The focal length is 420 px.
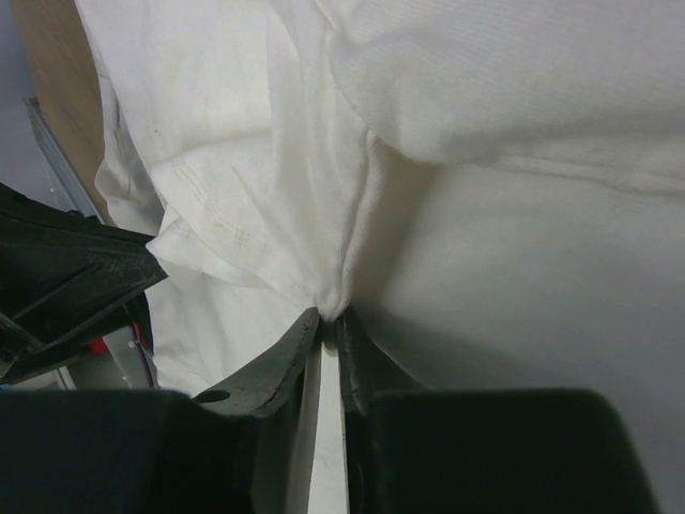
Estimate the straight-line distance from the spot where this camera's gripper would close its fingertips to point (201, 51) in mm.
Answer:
106

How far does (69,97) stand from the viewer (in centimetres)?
35.9

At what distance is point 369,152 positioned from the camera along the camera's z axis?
0.283ft

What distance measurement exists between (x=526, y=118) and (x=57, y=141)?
1.815 feet

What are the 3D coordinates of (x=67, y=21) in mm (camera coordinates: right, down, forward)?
(-185, -159, 280)

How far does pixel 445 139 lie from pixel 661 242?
0.039 meters

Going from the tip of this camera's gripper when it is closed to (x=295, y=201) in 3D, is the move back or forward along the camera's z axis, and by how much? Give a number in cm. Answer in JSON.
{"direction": "back", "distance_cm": 3.1}

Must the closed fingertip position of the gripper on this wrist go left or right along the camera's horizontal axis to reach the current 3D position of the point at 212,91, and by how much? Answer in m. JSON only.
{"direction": "left", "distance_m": 0.044}

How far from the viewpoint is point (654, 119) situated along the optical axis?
0.181ft

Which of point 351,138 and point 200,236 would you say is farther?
point 200,236

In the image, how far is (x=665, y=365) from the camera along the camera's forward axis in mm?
75

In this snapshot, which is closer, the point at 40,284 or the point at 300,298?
the point at 300,298

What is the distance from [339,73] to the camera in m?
0.077

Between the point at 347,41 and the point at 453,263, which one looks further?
the point at 453,263

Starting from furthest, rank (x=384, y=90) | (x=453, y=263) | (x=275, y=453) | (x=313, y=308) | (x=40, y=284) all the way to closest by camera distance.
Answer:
(x=40, y=284), (x=313, y=308), (x=453, y=263), (x=384, y=90), (x=275, y=453)

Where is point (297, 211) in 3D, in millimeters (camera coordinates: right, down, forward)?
(-13, -14, 119)

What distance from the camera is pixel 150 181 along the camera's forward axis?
268 millimetres

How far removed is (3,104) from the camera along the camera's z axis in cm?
51.7

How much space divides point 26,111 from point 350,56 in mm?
639

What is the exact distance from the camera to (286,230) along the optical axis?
0.412 ft

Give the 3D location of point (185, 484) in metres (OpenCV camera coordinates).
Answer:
(-0.012, 0.017, 0.031)

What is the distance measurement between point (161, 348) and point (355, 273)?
0.965 feet

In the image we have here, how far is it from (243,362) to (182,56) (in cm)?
16.5

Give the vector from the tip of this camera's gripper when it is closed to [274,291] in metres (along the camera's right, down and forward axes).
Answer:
(-0.026, -0.005, 0.038)

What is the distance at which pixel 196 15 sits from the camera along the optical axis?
147mm

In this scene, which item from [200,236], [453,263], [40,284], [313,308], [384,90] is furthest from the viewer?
[40,284]

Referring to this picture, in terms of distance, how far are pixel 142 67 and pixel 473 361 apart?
18.0 centimetres
